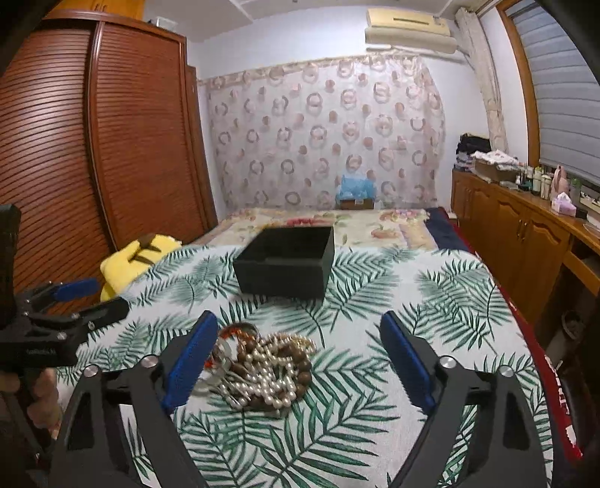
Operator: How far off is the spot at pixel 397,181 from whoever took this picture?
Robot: I'd estimate 6 ft.
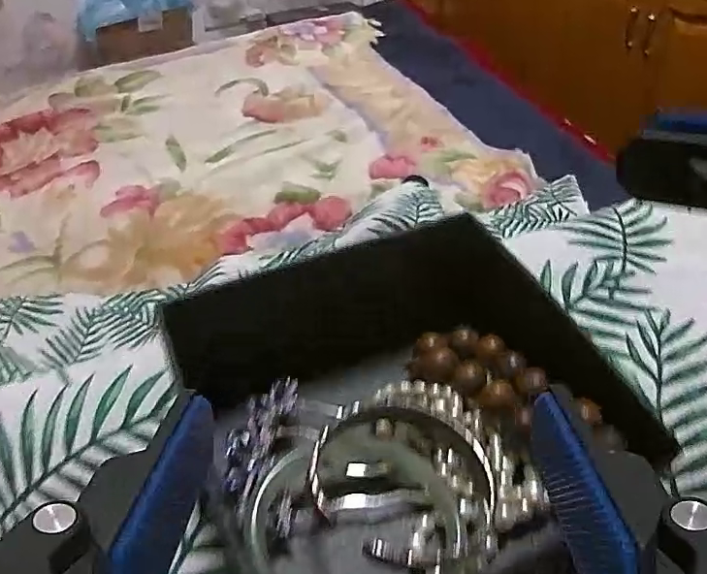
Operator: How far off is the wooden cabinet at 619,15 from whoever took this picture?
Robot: I'd estimate 4 ft.
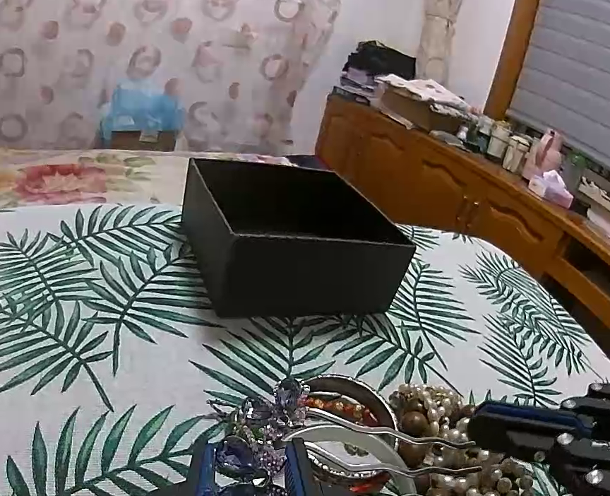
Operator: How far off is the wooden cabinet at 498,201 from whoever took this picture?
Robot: I'd estimate 5 ft.
